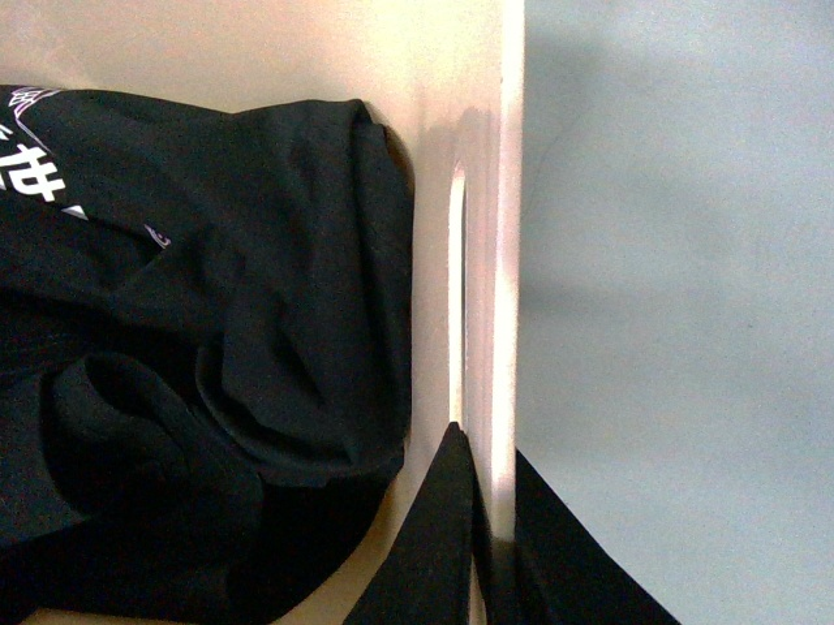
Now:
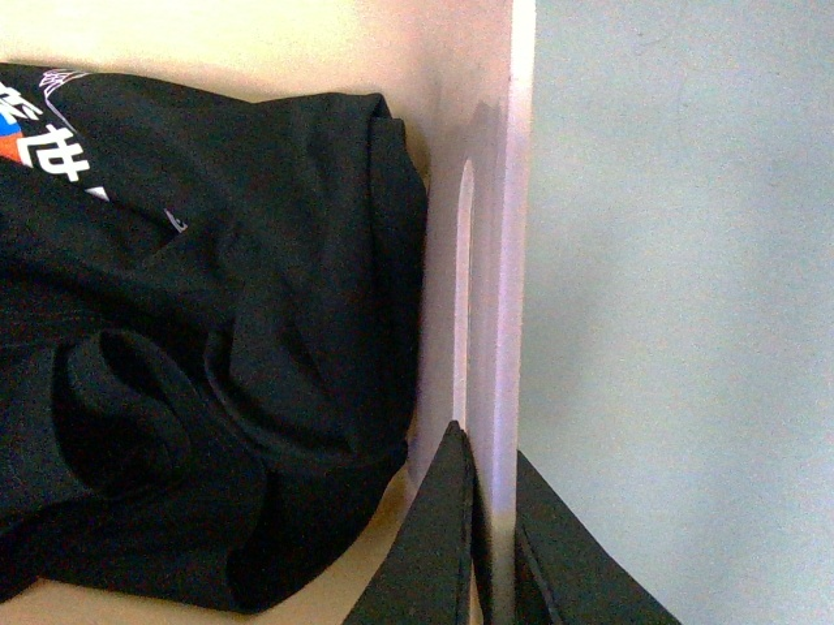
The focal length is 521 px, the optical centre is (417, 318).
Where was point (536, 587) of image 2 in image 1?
on the gripper
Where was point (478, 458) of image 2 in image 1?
on the gripper
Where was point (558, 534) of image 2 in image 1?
on the gripper
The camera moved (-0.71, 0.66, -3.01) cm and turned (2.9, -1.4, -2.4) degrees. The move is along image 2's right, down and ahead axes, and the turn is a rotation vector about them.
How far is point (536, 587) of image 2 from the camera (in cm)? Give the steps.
Same point in image 1: it moves with the camera, so can't triangulate
Estimated depth ~ 6.6 cm
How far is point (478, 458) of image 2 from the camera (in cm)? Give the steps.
Same point in image 1: it moves with the camera, so can't triangulate
Estimated depth ~ 8.5 cm
